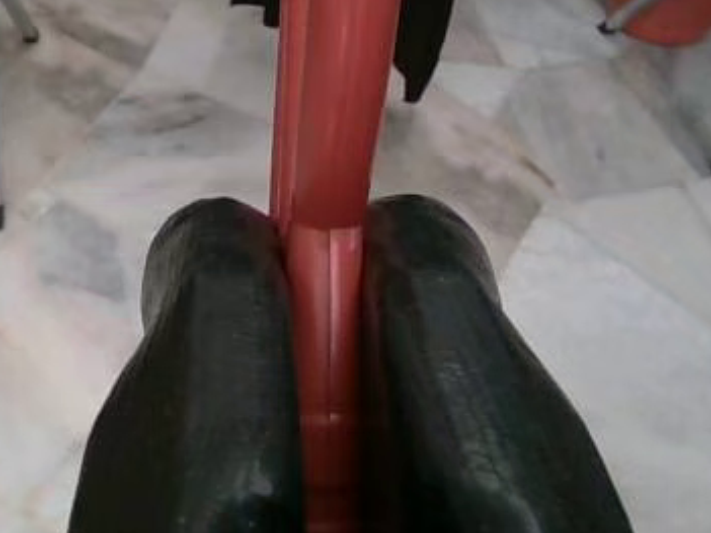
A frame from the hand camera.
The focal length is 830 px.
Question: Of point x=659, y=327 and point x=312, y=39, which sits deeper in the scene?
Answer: point x=659, y=327

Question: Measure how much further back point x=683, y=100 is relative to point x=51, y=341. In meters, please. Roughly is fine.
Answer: 0.50

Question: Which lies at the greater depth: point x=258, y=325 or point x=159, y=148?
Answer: point x=159, y=148

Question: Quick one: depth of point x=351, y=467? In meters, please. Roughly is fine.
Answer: 0.08

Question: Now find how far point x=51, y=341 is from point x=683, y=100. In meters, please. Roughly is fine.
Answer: 1.09

